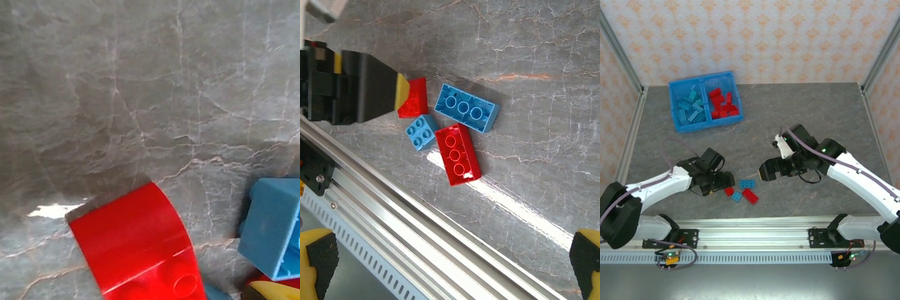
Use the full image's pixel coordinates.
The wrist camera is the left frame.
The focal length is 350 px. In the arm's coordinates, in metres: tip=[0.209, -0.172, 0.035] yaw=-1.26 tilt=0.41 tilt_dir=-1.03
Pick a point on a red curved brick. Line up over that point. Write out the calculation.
Red curved brick: pixel (140, 261)
Spot straight below the gripper: (101, 276)
Error right in the image: about 0.012 m
Error up in the image: about 0.002 m
Image right, in the arm's axes = (cos(yaw), sin(yaw)) = (cos(-1.26), sin(-1.26)) = (0.306, -0.952)
Image up, in the arm's axes = (-sin(yaw), cos(yaw)) = (0.952, 0.306)
Move = error right * image right + error up * image up = 0.012 * (0.306, -0.952) + 0.002 * (0.952, 0.306) = (0.006, -0.011) m
Goal = tip + move = (0.209, -0.172) + (0.006, -0.011) = (0.215, -0.183) m
Distance to move = sqrt(0.006^2 + (-0.011)^2) = 0.013 m
Already lined up (within 0.02 m)? 0.013 < 0.02, so yes
